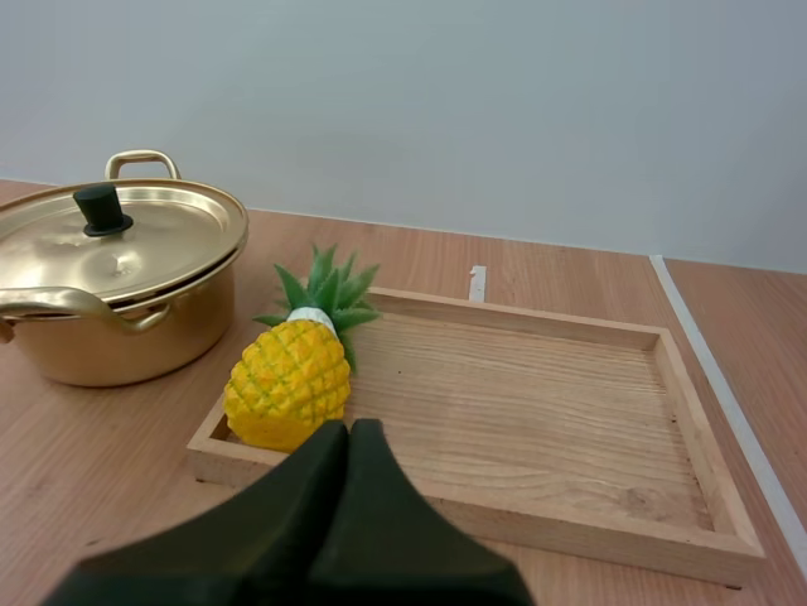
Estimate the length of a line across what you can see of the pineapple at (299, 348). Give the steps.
Real span ≈ 4.7 cm
Edge pixels: (262, 333), (350, 369)
Span in pixels = √((350 − 262)² + (369 − 333)²) = 95 px
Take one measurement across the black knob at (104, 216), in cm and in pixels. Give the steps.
Real span ≈ 2.8 cm
Edge pixels: (96, 186), (110, 233)
Span in pixels = √((110 − 96)² + (233 − 186)²) = 49 px
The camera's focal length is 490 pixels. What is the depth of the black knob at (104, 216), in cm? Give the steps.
Depth = focal length × real span / span in pixels = 490 × 2.8 / 49 = 28.0 cm
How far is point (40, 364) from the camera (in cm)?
27.9
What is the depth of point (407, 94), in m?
0.416
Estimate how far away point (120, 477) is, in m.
0.247
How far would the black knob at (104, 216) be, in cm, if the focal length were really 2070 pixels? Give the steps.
Depth = focal length × real span / span in pixels = 2070 × 2.8 / 49 = 118.3 cm
